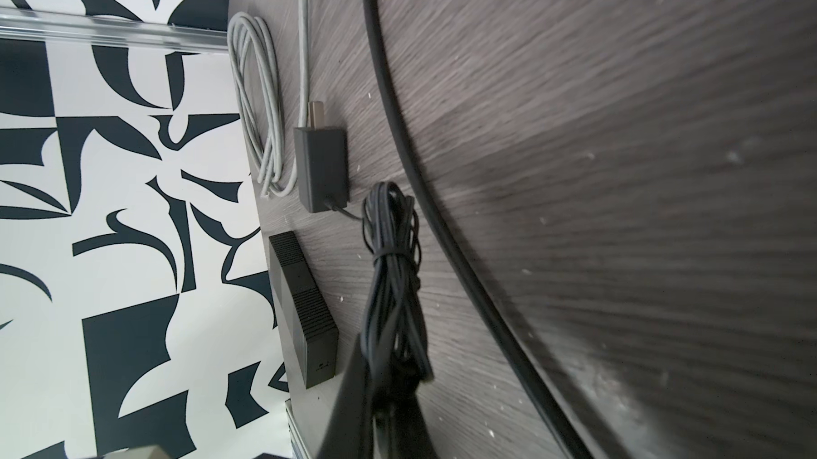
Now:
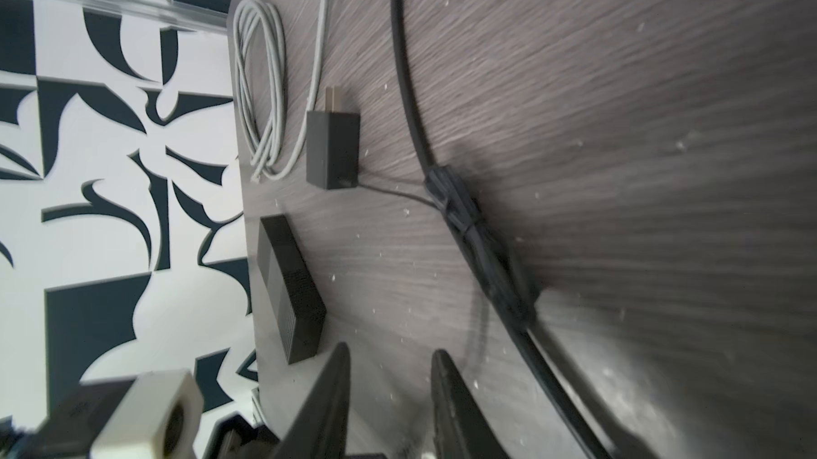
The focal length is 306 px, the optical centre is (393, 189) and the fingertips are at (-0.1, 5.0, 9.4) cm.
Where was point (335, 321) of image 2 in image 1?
[347, 343]
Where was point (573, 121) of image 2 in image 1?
[580, 127]
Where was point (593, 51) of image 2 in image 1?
[598, 35]
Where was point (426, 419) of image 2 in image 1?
out of view
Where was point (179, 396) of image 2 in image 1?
out of view
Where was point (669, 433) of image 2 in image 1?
out of view
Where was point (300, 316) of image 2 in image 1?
[312, 340]
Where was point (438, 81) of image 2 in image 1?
[421, 86]
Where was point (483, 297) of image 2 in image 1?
[490, 335]
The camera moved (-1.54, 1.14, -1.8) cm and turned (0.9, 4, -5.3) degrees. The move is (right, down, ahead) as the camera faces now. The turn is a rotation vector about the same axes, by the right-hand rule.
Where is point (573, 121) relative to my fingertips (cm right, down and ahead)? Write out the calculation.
Same point in image 1: (580, 127)
Lens distortion: small
With the camera's turn undone = (580, 127) rotated by (-0.9, -4, 5.3) degrees = (556, 150)
Shift in y = 150 - 121 = 29 px
Pixels from centre = 150 - 189 = -39 px
Depth = (focal length × move down - pixels from centre × move ahead) / shift = (306 × 1.14 - (-39) × (-1.8)) / 29 = (348.84 - 70.2) / 29 = 278.64 / 29 = 9.6 cm
Right of the camera = (x - centre x) × depth / focal length = (573 - 393) × 9.6 / 306 = 5.6 cm
Down from the camera = (y - centre y) × depth / focal length = (121 - 189) × 9.6 / 306 = -2.1 cm
Offset = (right, down, depth) - fingertips = (5.6, -2.1, 9.6) - (-0.1, 5.0, 9.4) = (5.7, -7.1, 0.2) cm
Would closing now pinch that exact spot? no
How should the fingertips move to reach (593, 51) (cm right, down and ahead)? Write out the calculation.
Same point in image 1: (598, 35)
Lens distortion: small
With the camera's turn undone = (598, 35) rotated by (-0.9, -4, 5.3) degrees = (579, 65)
Shift in x = 579 - 593 = -14 px
Pixels from centre = 579 - 393 = 186 px
Depth = (focal length × move right - pixels from centre × move ahead) / shift = (306 × (-1.54) - 186 × (-1.8)) / (-14) = (-471.24 - (-334.8)) / (-14) = -136.44 / (-14) = 9.7 cm
Right of the camera ≈ 6.4 cm
Down from the camera ≈ -4.1 cm
Offset = (right, down, depth) - fingertips = (6.4, -4.1, 9.7) - (-0.1, 5.0, 9.4) = (6.5, -9.1, 0.3) cm
Would closing now pinch that exact spot? no
